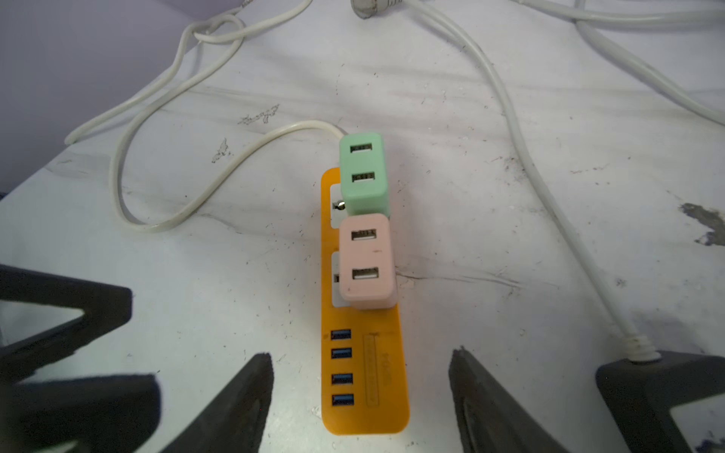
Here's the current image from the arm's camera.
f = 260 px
<question>Would the tool's pointing direction hit within 3 cm of the pink plug at pixel (366, 262)?</question>
<answer>yes</answer>
<question>In the direction the gripper is pointing, how far off is the orange power strip at pixel (388, 392)? Reply in plain English.</question>
<answer>The along-axis distance from the fingertips to the orange power strip at pixel (388, 392) works out to 2.3 cm.</answer>
<question>What is the depth gap between the gripper fingertips and the green plug at pixel (363, 173), along the approach direction only? Reply in plain English.</question>
<answer>Only counting the approach direction, the green plug at pixel (363, 173) is forward of the fingertip plane by 7.3 cm.</answer>
<question>left or right for the orange power strip at pixel (388, 392)
Reply in plain English.</question>
<answer>To bring the tool in line with the orange power strip at pixel (388, 392), nudge it right.</answer>
<question>Should you shift left or right to be lined up with the black power strip at pixel (647, 392)? Reply in plain English.</question>
<answer>With the gripper as reference, the black power strip at pixel (647, 392) sits to the right.</answer>
<question>Along the approach vector, what's the offset from the TCP to the black power strip at pixel (647, 392)? Reply in plain English.</question>
<answer>The axial distance from the jaws to the black power strip at pixel (647, 392) is 1.2 cm.</answer>
